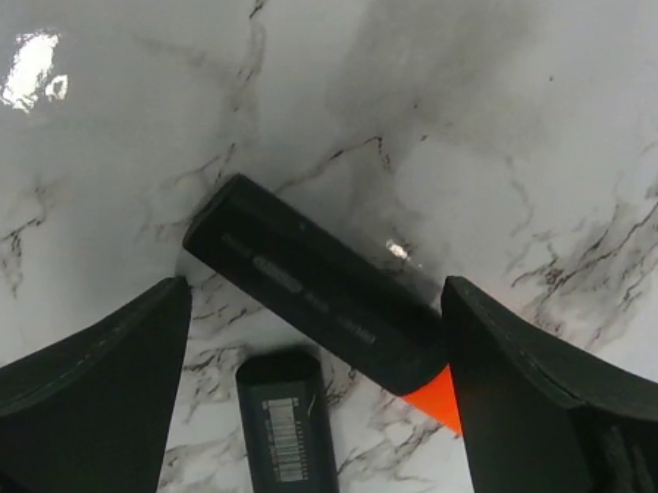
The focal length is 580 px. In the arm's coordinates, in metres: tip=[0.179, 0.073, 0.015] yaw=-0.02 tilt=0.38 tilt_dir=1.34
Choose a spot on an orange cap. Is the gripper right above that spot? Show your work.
Orange cap: at (436, 399)
Where the gripper would land: (313, 288)
Error right in the picture: about 0.032 m
Error up in the picture: about -0.029 m
Picture right, in the arm's axes = (cos(yaw), sin(yaw)) = (cos(-0.02), sin(-0.02)) = (1.000, -0.020)
Picture up, in the arm's axes = (-sin(yaw), cos(yaw)) = (0.020, 1.000)
Move = error right * picture right + error up * picture up = 0.032 * (1.000, -0.020) + (-0.029) * (0.020, 1.000) = (0.031, -0.030) m
Goal = tip + move = (0.179, 0.073) + (0.031, -0.030) = (0.210, 0.043) m
Distance to move = sqrt(0.031^2 + (-0.030)^2) = 0.043 m
Lined up (within 0.02 m)? 0.043 >= 0.02, so no
